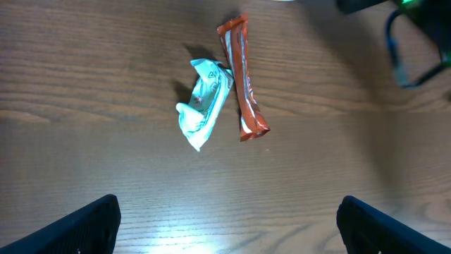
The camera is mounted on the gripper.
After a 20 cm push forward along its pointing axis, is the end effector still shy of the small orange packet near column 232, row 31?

Yes.

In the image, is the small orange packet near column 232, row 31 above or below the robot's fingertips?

Above.

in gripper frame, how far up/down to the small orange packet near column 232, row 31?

Up: 5.2 cm.

